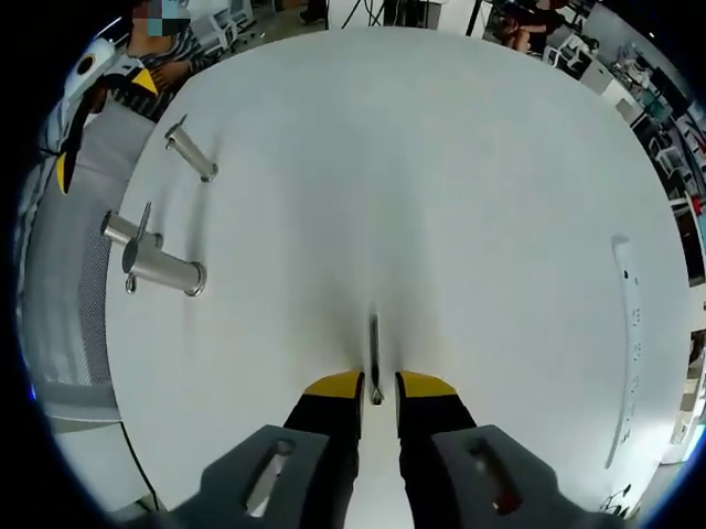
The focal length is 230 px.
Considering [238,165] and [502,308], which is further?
[238,165]

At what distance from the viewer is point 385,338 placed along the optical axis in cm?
12.7

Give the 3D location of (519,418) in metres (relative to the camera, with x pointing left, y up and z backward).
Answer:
(-0.103, -0.102, -0.111)

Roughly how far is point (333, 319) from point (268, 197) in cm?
9.6

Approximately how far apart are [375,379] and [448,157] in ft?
0.534

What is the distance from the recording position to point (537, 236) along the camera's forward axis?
0.466ft

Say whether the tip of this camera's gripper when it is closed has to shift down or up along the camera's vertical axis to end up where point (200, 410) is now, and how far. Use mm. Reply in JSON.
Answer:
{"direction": "down", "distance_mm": 40}

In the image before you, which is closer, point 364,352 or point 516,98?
point 364,352

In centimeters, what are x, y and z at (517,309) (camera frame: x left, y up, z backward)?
(-9.8, -2.6, -13.0)

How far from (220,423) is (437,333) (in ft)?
0.525

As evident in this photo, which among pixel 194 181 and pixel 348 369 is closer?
pixel 348 369

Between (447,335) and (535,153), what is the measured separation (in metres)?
0.194

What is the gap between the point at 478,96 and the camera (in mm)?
182

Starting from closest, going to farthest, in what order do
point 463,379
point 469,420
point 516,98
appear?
point 469,420, point 463,379, point 516,98

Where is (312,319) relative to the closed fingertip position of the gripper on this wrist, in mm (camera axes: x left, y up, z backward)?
(36, 33, -4)

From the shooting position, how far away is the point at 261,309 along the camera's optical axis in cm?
13.1

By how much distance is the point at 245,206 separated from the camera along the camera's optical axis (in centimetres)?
14.8

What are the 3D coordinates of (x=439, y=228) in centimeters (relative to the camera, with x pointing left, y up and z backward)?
(-4.5, 2.6, -14.3)

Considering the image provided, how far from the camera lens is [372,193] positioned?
0.149m

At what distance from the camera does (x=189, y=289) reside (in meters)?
0.126

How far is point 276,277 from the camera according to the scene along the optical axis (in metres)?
0.136

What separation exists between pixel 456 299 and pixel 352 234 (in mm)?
74

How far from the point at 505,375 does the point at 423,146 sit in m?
0.174

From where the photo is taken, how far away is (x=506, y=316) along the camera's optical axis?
12.9cm

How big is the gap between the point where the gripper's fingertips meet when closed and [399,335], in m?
0.028

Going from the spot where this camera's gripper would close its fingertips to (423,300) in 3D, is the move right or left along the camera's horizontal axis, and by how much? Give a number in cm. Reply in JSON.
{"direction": "right", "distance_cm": 2.7}

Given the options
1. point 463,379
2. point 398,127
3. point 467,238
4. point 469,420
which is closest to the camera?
point 469,420
